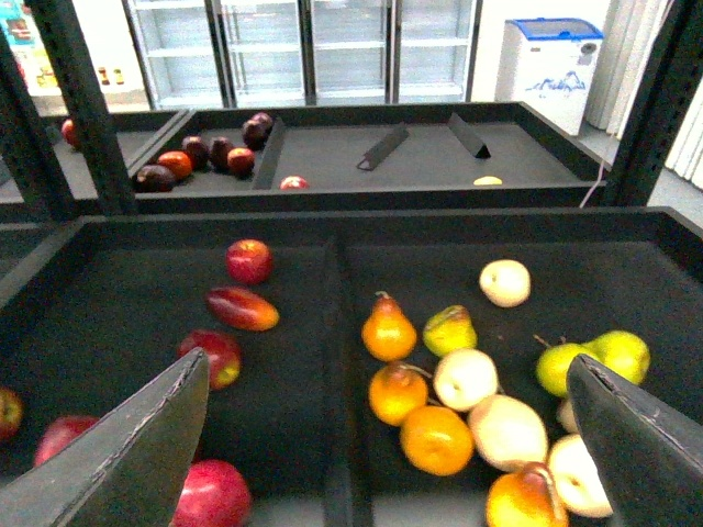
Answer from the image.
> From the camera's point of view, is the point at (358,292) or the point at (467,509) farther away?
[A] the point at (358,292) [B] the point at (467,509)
A
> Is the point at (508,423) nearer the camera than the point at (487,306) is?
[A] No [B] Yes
B
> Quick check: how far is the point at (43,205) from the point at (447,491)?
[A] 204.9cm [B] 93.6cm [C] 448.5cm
B
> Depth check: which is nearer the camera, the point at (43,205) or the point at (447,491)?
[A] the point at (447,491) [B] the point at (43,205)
A
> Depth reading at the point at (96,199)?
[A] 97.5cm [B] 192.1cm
A
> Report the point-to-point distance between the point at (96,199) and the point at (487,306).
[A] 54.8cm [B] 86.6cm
B
